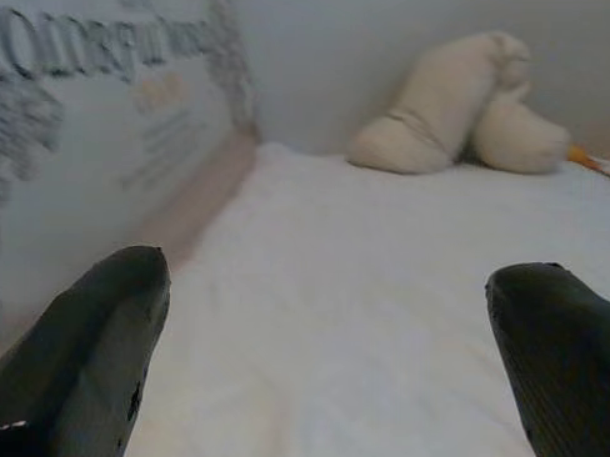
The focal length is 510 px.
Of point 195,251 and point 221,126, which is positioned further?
point 221,126

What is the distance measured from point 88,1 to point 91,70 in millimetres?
80

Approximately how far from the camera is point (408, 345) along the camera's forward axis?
495 mm

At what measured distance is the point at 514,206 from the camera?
882mm

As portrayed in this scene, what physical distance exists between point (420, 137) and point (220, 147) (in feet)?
1.360

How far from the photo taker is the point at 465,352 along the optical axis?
1.596 feet

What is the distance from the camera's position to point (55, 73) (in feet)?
1.554

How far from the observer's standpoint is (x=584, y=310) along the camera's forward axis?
0.262 feet

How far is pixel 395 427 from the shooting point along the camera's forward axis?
0.390 metres

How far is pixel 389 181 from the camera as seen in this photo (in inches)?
38.99

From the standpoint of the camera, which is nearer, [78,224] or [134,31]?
[78,224]

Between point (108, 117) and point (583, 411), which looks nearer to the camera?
point (583, 411)

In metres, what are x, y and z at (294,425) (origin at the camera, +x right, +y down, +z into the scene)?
(-0.008, 0.150, 0.388)

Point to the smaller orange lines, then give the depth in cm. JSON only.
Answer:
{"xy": [159, 93], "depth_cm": 71.2}

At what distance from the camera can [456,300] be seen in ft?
1.907

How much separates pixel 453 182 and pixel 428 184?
0.171 feet

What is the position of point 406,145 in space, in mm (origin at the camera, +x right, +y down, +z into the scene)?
(208, -170, 1064)

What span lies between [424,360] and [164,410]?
9.18 inches
